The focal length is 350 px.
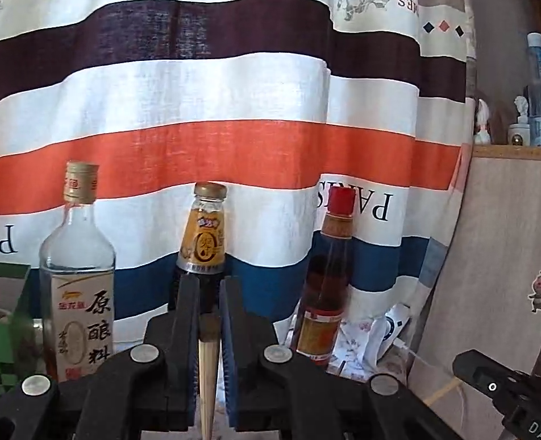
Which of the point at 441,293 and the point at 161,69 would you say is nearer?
the point at 161,69

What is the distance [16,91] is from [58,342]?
24.9 centimetres

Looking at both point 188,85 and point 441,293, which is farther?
point 441,293

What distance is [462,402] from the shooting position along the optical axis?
1.321ft

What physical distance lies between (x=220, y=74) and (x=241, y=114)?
0.162 feet

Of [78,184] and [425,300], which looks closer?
[78,184]

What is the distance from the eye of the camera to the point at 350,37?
0.417 metres

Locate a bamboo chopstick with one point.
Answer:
[207,376]

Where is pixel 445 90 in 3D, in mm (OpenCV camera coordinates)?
(263, -178, 437)

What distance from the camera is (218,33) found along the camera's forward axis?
32.0cm

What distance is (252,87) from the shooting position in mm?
318

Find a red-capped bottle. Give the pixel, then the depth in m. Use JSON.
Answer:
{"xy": [330, 276], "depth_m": 0.453}

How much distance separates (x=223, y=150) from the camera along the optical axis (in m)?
0.353

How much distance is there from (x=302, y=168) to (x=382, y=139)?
0.147 meters

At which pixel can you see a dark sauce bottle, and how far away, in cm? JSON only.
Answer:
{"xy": [204, 237], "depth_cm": 34.4}

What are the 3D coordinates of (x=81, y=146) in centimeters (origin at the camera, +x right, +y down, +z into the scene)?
(-17.5, -6.9, 28.7)

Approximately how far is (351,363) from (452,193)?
0.944ft

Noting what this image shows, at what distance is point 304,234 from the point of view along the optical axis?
1.206ft

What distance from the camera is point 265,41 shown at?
30.3 centimetres

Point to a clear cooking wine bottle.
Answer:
[77,276]

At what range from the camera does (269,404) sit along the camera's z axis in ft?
0.233
